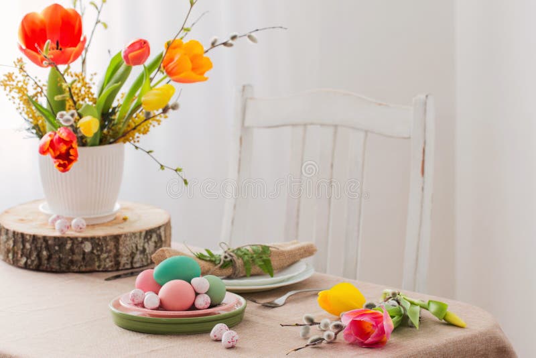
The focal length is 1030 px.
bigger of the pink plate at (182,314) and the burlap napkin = burlap napkin
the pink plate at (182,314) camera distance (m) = 1.2
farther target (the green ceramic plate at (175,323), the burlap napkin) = burlap napkin
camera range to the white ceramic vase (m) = 1.6
